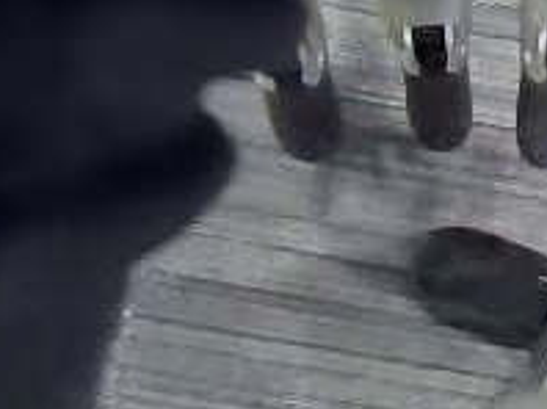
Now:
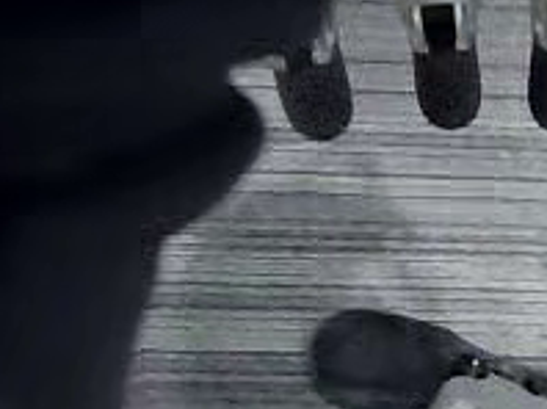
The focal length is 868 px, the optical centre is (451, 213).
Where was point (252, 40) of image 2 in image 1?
on the gripper
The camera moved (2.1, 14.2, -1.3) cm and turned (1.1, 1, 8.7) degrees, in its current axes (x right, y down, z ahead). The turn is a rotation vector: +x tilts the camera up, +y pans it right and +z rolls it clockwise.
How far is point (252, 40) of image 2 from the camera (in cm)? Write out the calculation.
Same point in image 1: it moves with the camera, so can't triangulate
Depth ≈ 6.5 cm
